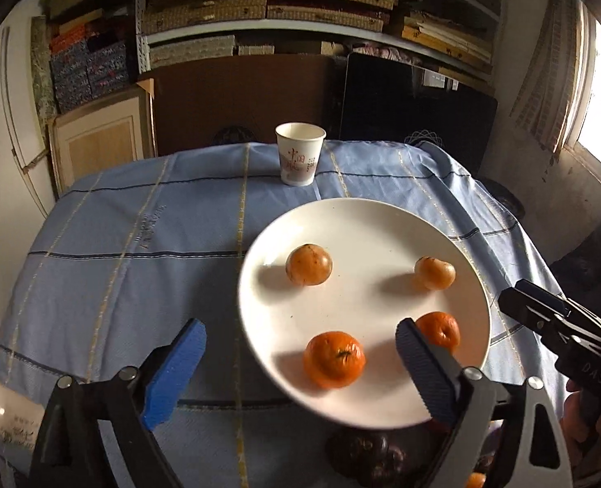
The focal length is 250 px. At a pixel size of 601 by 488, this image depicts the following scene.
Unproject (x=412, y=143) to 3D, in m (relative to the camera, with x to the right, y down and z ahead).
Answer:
(0.577, -0.521, 1.141)

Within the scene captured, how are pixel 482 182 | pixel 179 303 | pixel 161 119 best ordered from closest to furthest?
pixel 179 303 → pixel 161 119 → pixel 482 182

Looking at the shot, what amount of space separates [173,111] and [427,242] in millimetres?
1145

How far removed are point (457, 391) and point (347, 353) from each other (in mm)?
110

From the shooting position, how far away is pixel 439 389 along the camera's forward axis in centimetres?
6.6

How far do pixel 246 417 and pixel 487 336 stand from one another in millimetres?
229

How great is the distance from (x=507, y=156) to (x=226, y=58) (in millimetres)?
1605

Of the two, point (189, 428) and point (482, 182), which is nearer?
point (189, 428)

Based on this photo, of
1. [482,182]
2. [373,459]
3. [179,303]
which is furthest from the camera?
[482,182]

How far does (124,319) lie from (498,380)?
1.329 ft

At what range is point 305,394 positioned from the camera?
15.4cm

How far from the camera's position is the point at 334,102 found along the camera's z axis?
3.420 feet

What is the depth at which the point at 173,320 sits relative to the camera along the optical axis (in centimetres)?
21.3

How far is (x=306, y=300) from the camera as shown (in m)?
0.238

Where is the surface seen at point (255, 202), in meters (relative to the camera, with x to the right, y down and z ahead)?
(-0.062, -0.058, 0.348)

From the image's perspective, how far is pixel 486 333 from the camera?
18.6 cm

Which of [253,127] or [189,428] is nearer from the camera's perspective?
[189,428]

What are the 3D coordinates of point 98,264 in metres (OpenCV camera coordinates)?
(-0.257, 0.024, 0.245)

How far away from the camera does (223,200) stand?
13.71 inches

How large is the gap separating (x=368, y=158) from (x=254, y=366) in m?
0.419

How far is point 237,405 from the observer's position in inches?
6.60

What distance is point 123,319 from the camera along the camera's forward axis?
20.4cm

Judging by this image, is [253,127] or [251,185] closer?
[251,185]
